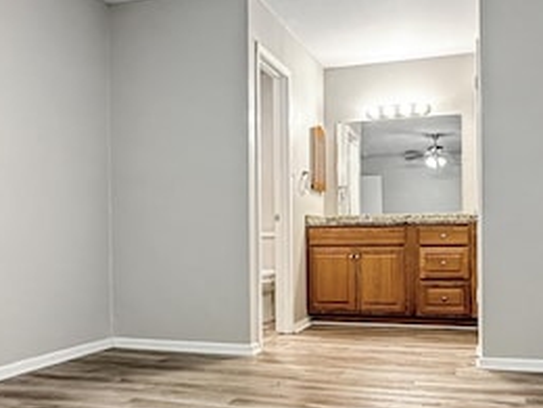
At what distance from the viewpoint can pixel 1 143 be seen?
3.17 metres

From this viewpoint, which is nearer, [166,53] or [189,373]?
[189,373]

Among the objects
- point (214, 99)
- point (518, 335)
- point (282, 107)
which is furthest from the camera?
point (282, 107)

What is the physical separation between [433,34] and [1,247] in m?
3.69

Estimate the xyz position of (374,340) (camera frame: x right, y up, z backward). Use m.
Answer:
(0.79, -1.04, -4.16)

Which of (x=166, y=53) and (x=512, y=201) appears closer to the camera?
(x=512, y=201)

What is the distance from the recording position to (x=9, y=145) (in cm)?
322

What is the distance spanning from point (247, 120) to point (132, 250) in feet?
3.99

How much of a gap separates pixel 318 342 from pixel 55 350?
1785 millimetres

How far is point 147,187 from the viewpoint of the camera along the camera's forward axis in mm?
3955

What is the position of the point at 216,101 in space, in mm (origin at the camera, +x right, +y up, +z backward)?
(-356, 672, -3806)

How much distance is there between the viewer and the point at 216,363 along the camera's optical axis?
11.1 ft

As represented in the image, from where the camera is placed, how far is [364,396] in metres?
2.57

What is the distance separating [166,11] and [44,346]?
233cm

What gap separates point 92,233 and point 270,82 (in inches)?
76.9

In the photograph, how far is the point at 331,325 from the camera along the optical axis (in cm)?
499

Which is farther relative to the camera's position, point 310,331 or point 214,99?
point 310,331

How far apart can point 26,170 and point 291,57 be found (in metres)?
2.39

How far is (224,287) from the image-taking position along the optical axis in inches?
146

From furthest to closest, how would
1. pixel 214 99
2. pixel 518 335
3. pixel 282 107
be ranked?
1. pixel 282 107
2. pixel 214 99
3. pixel 518 335

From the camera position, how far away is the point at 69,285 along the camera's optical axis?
3623 mm

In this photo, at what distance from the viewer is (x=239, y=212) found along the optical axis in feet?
12.2

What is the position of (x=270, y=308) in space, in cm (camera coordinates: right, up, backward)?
(0, -95, -500)
